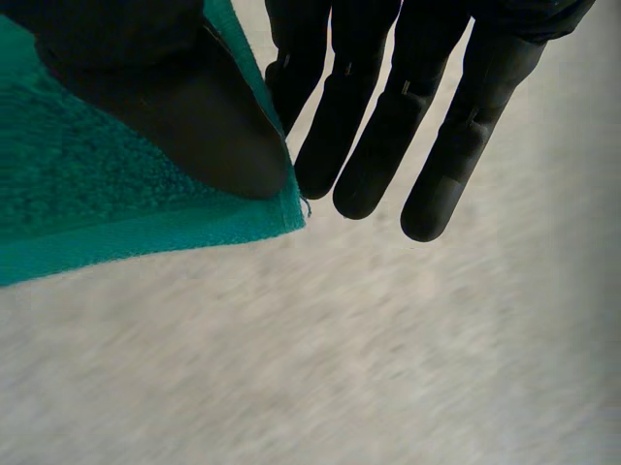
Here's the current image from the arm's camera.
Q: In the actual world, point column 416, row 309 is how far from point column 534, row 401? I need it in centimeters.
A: 45.1 cm.
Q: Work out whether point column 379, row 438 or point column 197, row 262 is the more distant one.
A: Point column 379, row 438.
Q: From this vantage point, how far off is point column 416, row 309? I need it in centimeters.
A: 72.6 cm.
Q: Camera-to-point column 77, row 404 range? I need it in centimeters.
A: 48.1 cm.
